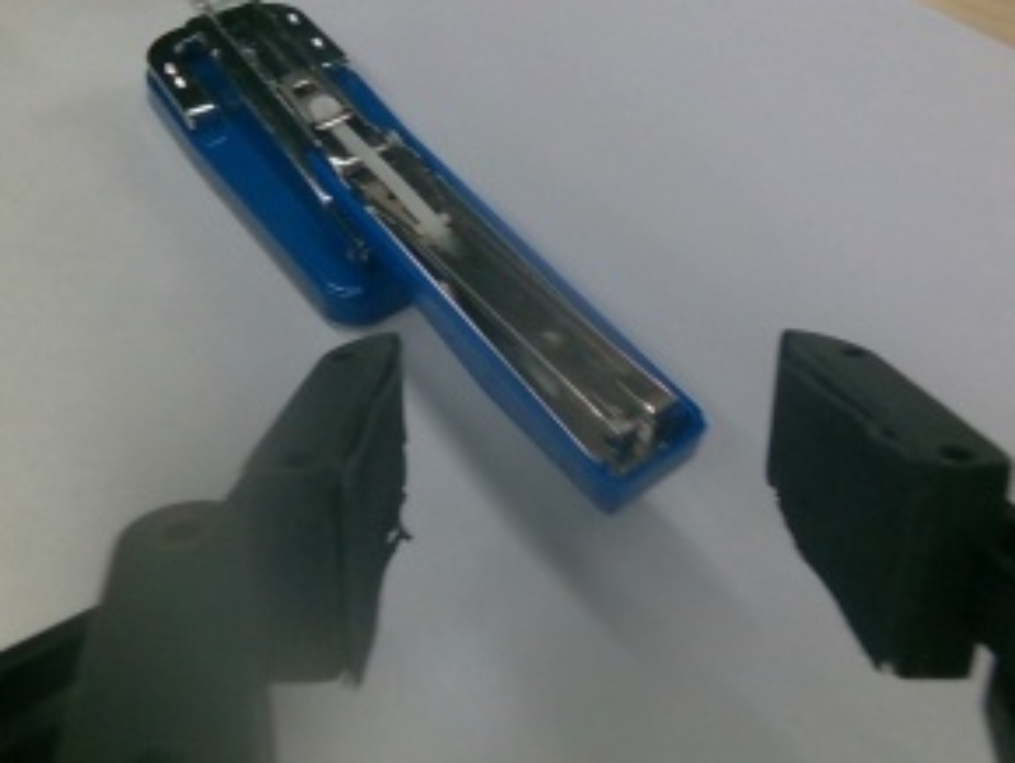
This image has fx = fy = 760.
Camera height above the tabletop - 15.3 cm.
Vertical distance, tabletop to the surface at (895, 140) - 0.0 cm.
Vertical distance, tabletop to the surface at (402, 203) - 3.2 cm.
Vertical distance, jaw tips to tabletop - 5.8 cm.
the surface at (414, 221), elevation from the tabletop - 3.2 cm.
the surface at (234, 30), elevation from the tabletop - 2.9 cm.
